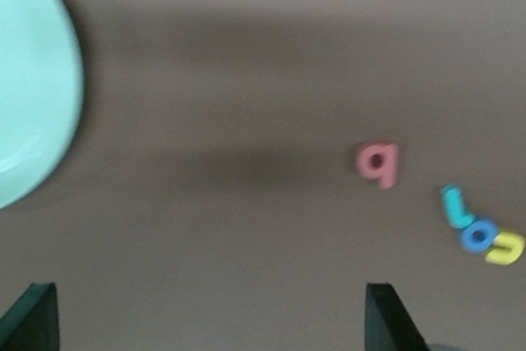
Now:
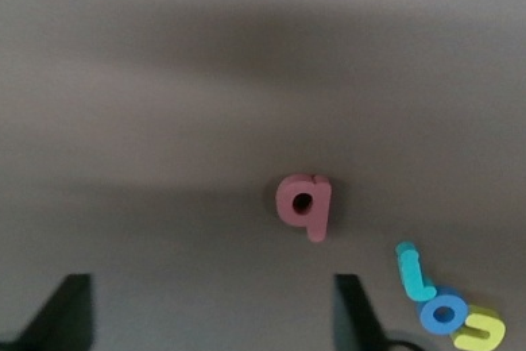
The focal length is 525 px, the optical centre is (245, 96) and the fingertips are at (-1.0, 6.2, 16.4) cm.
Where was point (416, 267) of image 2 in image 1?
[456, 202]
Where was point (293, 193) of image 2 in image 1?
[369, 155]
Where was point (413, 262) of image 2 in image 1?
[454, 199]
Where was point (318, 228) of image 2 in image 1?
[388, 179]
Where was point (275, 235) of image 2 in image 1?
[357, 186]
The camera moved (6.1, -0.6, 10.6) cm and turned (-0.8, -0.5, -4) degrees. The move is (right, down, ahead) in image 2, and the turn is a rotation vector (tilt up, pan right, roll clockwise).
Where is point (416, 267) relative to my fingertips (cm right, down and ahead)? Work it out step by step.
Match in image 1: (456, 202)
Lens distortion: small
Without the rotation = (456, 202) rotated by (0.8, 0.5, 4) degrees = (453, 209)
Disparity in y = 209 - 267 = -58 px
Pixels from centre = 209 - 96 = 113 px
Depth = (focal length · move down - pixels from centre · move ahead) / disparity = (525 · (-0.6) - 113 · 10.6) / (-58) = (-315 - 1197.8) / (-58) = -1512.8 / (-58) = 26.1 cm
Right of the camera = (x - centre x) · depth / focal length = (416 - 245) · 26.1 / 525 = 8.5 cm
Down from the camera = (y - centre y) · depth / focal length = (267 - 96) · 26.1 / 525 = 8.5 cm
From the fingertips = (right, down, depth) - fingertips = (8.5, 8.5, 26.1) - (-1.0, 6.2, 16.4) = (9.5, 2.3, 9.7) cm
Between the fingers? no
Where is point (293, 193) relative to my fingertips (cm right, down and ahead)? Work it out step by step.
Match in image 1: (369, 155)
Lens distortion: small
Without the rotation = (369, 155) rotated by (0.8, 0.5, 4) degrees = (369, 156)
Disparity in x = 369 - 293 = 76 px
Pixels from centre = 369 - 245 = 124 px
Depth = (focal length · move right - pixels from centre · move ahead) / disparity = (525 · 6.1 - 124 · 10.6) / 76 = (3202.5 - 1314.4) / 76 = 1888.1 / 76 = 24.8 cm
Right of the camera = (x - centre x) · depth / focal length = (293 - 245) · 24.8 / 525 = 2.3 cm
Down from the camera = (y - centre y) · depth / focal length = (193 - 96) · 24.8 / 525 = 4.6 cm
From the fingertips = (right, down, depth) - fingertips = (2.3, 4.6, 24.8) - (-1.0, 6.2, 16.4) = (3.3, -1.6, 8.4) cm
Between the fingers? no
